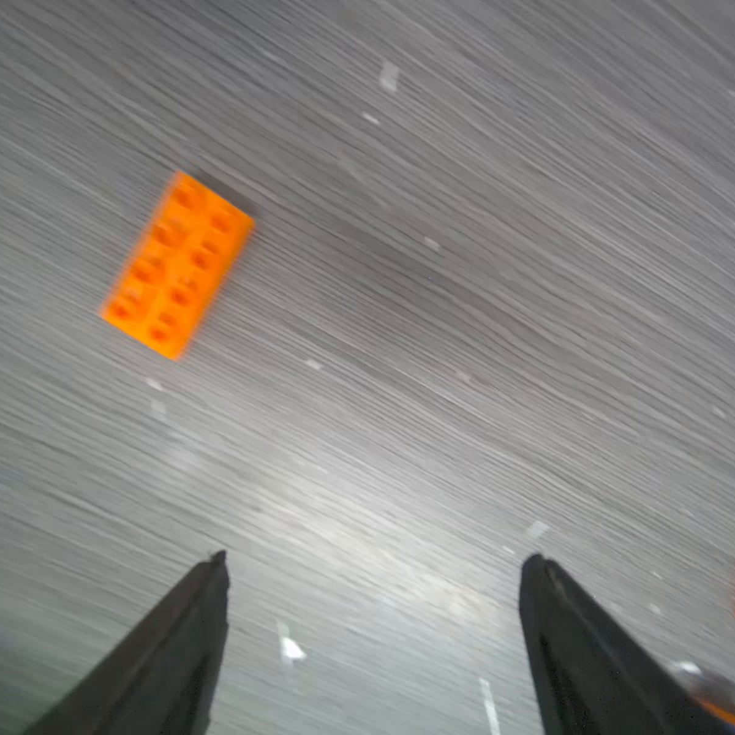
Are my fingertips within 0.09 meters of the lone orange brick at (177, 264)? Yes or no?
No
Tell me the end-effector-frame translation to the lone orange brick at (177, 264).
0.075 meters left, 0.045 meters up and 0.098 meters forward
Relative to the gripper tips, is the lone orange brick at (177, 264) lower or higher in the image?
Higher
